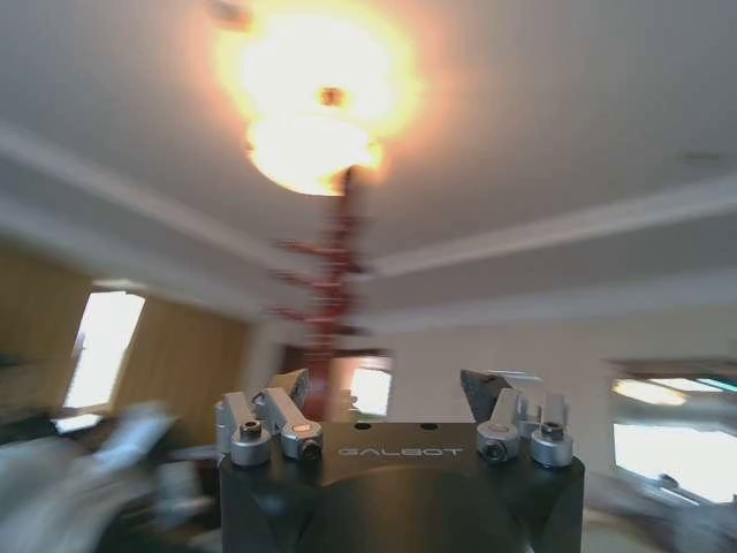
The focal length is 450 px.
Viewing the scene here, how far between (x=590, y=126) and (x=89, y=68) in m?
2.33

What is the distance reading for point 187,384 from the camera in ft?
16.52

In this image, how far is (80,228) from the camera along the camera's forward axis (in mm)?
3743

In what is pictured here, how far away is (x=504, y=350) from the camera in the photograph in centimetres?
378.9

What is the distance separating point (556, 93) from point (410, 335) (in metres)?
3.03

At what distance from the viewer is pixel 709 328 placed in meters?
2.88

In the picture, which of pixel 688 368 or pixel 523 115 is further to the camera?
pixel 688 368

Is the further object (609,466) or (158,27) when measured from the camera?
(609,466)

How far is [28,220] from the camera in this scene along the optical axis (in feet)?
11.63

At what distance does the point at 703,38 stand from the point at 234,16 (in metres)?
1.69

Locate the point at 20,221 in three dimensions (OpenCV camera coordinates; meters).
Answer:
(-2.695, -0.454, 3.517)

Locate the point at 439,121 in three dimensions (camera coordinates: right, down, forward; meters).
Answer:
(0.364, -0.749, 2.133)

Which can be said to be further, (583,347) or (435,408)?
(435,408)

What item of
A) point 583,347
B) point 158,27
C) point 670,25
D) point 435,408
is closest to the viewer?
point 670,25

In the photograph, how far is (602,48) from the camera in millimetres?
1652

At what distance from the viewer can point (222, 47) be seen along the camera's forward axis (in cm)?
187.2

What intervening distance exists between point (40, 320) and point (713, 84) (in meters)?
5.13

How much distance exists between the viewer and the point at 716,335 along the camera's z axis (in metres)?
2.85

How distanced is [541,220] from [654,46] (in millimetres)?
1336

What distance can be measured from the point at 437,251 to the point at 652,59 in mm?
1947

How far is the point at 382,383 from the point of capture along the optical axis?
4.67 metres

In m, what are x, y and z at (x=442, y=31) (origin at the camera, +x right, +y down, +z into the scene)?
(0.298, -0.922, 1.665)

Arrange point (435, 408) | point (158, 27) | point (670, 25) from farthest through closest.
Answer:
1. point (435, 408)
2. point (158, 27)
3. point (670, 25)
